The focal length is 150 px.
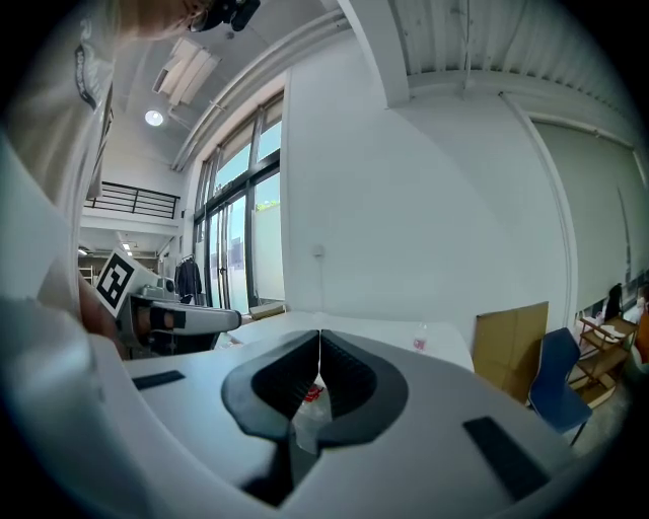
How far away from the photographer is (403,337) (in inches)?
23.52

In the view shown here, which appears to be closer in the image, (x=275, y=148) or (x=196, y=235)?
(x=275, y=148)

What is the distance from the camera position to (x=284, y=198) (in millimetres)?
1354

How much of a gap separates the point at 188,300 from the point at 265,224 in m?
2.583

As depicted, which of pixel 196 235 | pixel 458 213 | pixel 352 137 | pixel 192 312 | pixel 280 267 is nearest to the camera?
pixel 192 312

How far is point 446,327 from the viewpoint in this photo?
22.96 inches

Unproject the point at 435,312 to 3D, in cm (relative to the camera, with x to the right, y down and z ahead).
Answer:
(67.2, 33.8, 78.9)

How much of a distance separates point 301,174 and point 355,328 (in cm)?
128.9

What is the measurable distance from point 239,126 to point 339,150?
10.736ft

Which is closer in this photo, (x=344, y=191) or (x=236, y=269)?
(x=344, y=191)

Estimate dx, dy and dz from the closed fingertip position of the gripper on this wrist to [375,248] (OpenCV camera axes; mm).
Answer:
(337, -110, 871)

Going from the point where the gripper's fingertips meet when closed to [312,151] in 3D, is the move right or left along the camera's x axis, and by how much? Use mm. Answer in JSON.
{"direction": "left", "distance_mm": 107}

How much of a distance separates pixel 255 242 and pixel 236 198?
99.8 centimetres

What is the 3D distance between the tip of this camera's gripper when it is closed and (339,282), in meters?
1.003

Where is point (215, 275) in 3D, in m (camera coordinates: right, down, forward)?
(-2.102, 0.340, 2.556)

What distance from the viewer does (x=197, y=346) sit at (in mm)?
151

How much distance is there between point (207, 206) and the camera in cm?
276.4

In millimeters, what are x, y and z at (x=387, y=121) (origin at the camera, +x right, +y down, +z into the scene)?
(485, -1062, 908)

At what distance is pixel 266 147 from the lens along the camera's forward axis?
2025 mm

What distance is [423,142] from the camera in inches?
31.71

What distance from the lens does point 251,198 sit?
6.786 feet

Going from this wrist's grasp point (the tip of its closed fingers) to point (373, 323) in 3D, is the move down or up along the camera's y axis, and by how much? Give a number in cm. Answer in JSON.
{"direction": "down", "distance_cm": 32.8}

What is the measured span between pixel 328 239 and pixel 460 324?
3.499ft

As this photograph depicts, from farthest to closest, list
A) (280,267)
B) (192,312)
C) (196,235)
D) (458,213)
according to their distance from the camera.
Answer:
(196,235) → (280,267) → (458,213) → (192,312)

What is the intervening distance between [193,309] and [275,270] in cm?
175.8

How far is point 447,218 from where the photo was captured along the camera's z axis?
2.515ft
